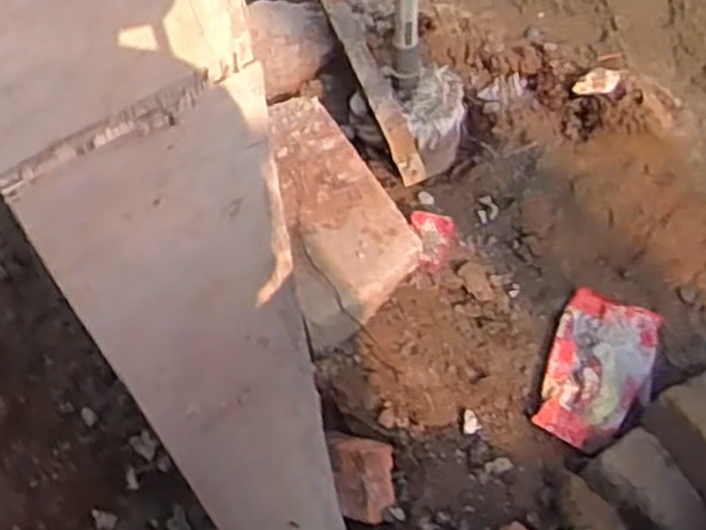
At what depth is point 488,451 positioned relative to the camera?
1.031 metres

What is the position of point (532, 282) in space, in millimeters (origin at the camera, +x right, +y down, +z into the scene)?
(255, 25, 1175)

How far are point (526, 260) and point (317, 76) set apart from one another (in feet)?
1.471

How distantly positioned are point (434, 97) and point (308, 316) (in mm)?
400

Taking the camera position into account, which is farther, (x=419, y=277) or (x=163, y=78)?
(x=419, y=277)

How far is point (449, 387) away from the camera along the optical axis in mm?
1074

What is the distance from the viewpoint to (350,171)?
1165 mm

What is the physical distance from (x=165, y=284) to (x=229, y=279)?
44 mm

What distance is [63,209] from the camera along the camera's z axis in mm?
349

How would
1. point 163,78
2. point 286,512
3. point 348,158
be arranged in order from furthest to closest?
point 348,158, point 286,512, point 163,78

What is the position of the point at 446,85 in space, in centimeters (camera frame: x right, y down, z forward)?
(14.0, -26.8, 124.5)

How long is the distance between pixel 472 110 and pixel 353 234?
316mm

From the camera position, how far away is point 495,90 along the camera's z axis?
1.328m

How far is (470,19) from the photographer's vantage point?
139.1cm

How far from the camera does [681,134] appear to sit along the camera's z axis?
1219 mm

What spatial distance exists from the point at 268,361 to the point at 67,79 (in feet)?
0.920

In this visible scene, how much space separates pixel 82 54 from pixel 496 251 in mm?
950

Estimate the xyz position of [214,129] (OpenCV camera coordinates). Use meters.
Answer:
(-0.062, -0.060, 0.372)

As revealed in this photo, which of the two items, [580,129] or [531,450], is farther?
[580,129]

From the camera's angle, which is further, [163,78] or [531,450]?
[531,450]

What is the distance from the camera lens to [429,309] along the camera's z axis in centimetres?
113.3

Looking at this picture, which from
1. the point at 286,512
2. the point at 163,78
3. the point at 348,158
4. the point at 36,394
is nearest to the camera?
the point at 163,78

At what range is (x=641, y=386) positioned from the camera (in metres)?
1.071
